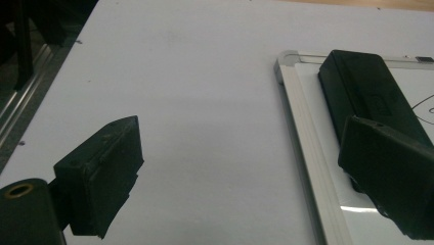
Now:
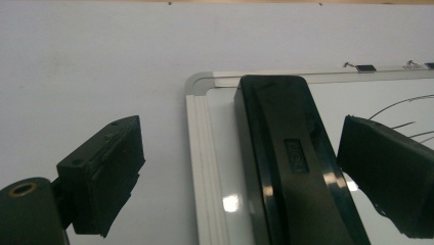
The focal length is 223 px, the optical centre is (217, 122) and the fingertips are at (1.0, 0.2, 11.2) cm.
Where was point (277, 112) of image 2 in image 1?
[363, 76]
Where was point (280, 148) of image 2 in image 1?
[369, 99]
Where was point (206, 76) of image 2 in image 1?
[292, 53]
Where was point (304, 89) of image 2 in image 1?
[381, 63]
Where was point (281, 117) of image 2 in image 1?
[367, 80]
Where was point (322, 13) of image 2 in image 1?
[381, 16]
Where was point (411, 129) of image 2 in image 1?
out of view
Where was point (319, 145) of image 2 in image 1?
[398, 99]
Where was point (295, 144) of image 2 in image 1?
[378, 97]
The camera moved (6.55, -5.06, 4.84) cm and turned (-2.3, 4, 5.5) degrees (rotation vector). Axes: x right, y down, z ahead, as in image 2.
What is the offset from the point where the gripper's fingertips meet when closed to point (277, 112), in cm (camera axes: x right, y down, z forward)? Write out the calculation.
Same point in image 1: (363, 76)
Lens distortion: small
With the camera's turn undone = (363, 76) rotated by (2.3, -4, -5.5) degrees = (338, 56)
Shift in x = 338 − 277 = 61 px
Pixels from centre = 338 − 217 = 121 px
Depth = (focal length × move right − pixels from centre × move ahead) / shift = (223 × 6.55 − 121 × 4.84) / 61 = (1460.65 − 585.64) / 61 = 875.01 / 61 = 14.3 cm
Right of the camera = (x − centre x) × depth / focal length = (277 − 217) × 14.3 / 223 = 3.8 cm
Down from the camera = (y − centre y) × depth / focal length = (112 − 122) × 14.3 / 223 = -0.6 cm
From the fingertips = (right, down, depth) − fingertips = (3.8, -0.6, 14.3) − (1.0, 0.2, 11.2) = (2.8, -0.8, 3.1) cm
Between the fingers? no
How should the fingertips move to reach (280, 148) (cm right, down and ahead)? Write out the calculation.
Same point in image 1: (369, 99)
Lens distortion: small
With the camera's turn undone = (369, 99) rotated by (2.3, -4, -5.5) degrees = (345, 78)
Shift in y = 78 − 148 = -70 px
Pixels from centre = 78 − 122 = -44 px
Depth = (focal length × move down − pixels from centre × move ahead) / shift = (223 × (-5.06) − (-44) × 4.84) / (-70) = (-1128.38 − (-212.96)) / (-70) = -915.42 / (-70) = 13.1 cm
Right of the camera = (x − centre x) × depth / focal length = (280 − 217) × 13.1 / 223 = 3.7 cm
Down from the camera = (y − centre y) × depth / focal length = (148 − 122) × 13.1 / 223 = 1.5 cm
From the fingertips = (right, down, depth) − fingertips = (3.7, 1.5, 13.1) − (1.0, 0.2, 11.2) = (2.7, 1.3, 1.9) cm
Between the fingers? no
